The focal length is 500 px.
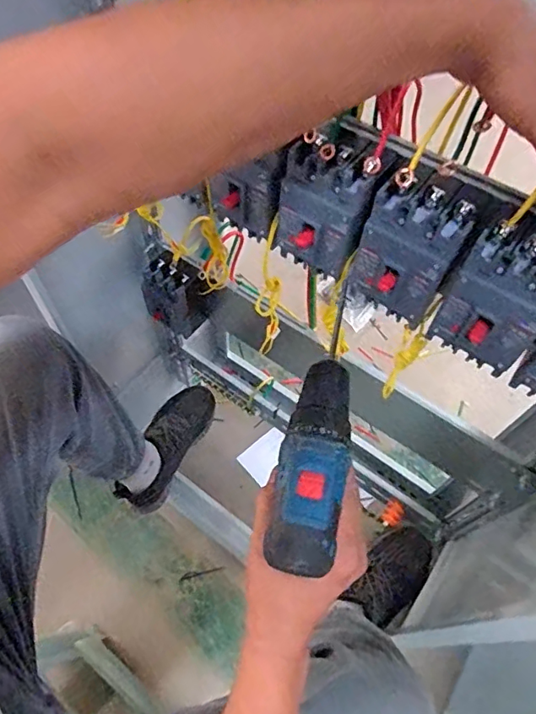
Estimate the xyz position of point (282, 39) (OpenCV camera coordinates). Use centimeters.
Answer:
(0.6, -14.7, 23.1)

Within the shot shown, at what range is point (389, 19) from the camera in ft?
0.80

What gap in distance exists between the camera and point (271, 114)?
25.1 cm

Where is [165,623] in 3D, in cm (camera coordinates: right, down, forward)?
(-22.6, 57.1, 107.6)

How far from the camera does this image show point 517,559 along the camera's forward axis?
32.30 inches

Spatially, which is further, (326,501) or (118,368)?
(118,368)

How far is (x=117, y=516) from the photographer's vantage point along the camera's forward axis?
1.20m

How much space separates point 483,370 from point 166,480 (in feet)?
2.84

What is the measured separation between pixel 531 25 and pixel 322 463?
27.6cm

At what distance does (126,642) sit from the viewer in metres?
1.07

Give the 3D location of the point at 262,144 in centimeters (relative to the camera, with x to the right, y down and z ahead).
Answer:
(-0.4, -11.6, 27.2)

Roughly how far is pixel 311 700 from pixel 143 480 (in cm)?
57.8

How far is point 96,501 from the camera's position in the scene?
120.9 cm

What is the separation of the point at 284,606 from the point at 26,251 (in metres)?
0.29

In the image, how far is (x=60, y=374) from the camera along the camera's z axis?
1.935ft

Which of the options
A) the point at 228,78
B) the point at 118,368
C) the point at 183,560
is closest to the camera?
the point at 228,78

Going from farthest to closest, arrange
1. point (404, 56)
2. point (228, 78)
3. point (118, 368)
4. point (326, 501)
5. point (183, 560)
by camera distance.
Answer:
1. point (183, 560)
2. point (118, 368)
3. point (326, 501)
4. point (404, 56)
5. point (228, 78)

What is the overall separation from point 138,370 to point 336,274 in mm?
669

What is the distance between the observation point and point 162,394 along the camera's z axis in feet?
3.86

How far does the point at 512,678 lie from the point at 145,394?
2.941 ft

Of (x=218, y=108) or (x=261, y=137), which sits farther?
(x=261, y=137)

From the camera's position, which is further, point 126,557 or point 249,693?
point 126,557

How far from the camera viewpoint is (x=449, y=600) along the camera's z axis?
844mm
